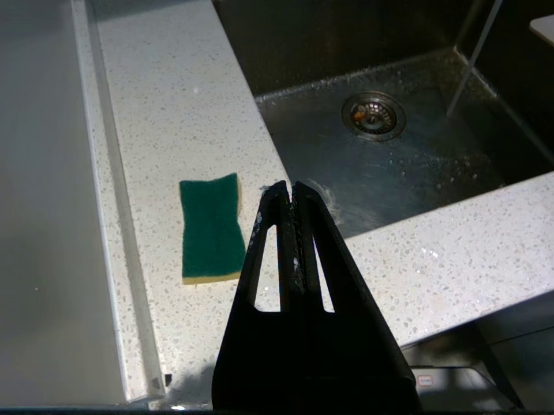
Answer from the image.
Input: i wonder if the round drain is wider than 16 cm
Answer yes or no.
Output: No.
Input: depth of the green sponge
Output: Approximately 35.6 cm.
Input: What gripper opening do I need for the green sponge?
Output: Approximately 5.0 cm.
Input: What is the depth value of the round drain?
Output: Approximately 70.1 cm.
